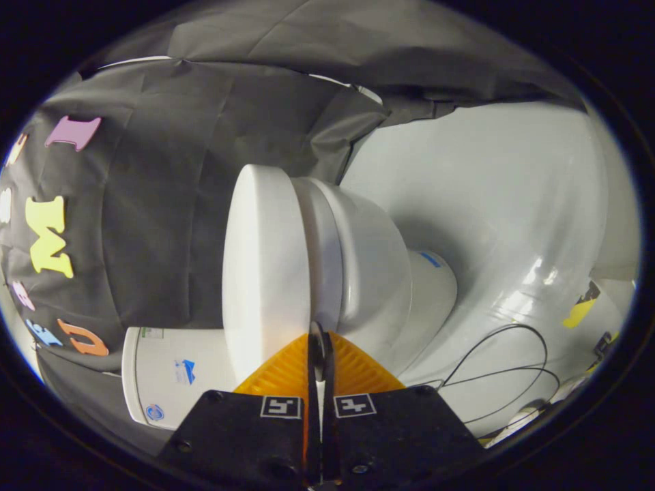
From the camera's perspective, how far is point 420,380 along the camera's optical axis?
413 mm

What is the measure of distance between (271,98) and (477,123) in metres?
0.720

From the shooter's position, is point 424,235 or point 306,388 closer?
point 306,388

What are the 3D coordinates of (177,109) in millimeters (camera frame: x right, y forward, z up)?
(-560, 510, 602)

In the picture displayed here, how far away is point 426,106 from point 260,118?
0.620 meters

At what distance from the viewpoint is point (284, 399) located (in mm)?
64

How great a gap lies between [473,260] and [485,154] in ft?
0.948

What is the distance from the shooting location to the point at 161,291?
762 millimetres

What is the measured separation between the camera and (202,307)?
3.038ft

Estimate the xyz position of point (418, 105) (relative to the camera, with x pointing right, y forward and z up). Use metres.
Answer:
(0.302, 0.520, 0.522)

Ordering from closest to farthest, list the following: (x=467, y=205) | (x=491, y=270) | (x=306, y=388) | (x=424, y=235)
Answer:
(x=306, y=388), (x=491, y=270), (x=467, y=205), (x=424, y=235)

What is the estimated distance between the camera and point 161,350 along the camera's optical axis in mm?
351

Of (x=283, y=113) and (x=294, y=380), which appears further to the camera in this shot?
(x=283, y=113)

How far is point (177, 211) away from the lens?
723 mm

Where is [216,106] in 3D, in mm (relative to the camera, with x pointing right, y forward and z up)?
(-413, 585, 617)

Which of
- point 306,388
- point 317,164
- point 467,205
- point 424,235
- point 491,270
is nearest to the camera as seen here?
point 306,388

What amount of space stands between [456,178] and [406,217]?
0.647 feet

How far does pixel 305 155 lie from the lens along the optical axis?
0.910 m

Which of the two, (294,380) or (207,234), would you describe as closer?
(294,380)

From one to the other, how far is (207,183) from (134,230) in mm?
386

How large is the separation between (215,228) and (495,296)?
98.9cm

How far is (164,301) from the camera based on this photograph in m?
0.780

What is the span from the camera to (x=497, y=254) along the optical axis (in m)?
0.345
